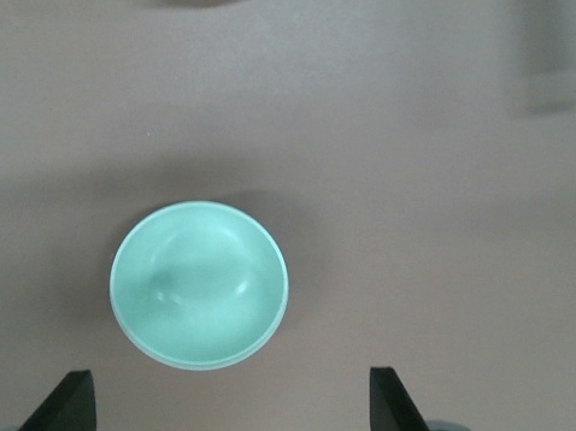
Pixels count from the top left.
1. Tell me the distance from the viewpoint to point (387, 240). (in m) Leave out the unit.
0.409
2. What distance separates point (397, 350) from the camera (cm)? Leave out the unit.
43.4
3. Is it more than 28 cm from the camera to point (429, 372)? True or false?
true
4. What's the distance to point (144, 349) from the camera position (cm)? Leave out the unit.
36.7
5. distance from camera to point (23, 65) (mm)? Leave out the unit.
340
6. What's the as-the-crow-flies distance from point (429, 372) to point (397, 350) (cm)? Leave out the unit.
4.0
